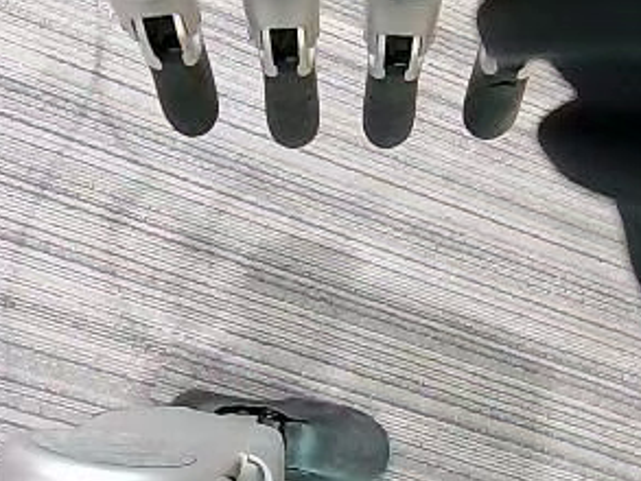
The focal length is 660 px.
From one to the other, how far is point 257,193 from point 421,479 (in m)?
0.274

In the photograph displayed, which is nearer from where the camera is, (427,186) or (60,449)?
(60,449)

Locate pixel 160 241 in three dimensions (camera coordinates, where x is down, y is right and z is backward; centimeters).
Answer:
(0.1, -12.8, -54.2)

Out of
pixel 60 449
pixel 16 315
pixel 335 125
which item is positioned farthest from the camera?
pixel 335 125

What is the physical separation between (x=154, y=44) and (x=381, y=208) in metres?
0.421

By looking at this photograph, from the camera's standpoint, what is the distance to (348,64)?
23.05 inches

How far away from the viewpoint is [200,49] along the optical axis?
0.169 m

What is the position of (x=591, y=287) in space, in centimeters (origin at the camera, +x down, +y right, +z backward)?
(4.3, 24.6, -58.6)

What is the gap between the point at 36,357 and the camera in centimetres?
52.0

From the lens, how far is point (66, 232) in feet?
1.753

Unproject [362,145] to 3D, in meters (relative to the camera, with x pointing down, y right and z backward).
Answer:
(-0.083, 0.037, -0.576)

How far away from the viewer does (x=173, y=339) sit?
1.752 feet

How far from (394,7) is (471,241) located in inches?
17.83

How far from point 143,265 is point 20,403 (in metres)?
0.135

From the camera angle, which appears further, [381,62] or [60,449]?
[60,449]

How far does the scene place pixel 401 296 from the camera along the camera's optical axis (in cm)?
56.2

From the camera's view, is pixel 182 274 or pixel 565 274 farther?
pixel 565 274

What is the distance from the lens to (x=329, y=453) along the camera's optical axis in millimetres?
515

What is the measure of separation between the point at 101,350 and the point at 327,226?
20.4 centimetres

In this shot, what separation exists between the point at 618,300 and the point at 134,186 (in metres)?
0.433

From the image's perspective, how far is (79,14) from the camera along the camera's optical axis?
0.558 meters

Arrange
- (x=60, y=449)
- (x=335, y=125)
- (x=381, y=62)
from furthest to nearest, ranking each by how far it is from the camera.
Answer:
(x=335, y=125) > (x=60, y=449) > (x=381, y=62)

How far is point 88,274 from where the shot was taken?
20.96 inches
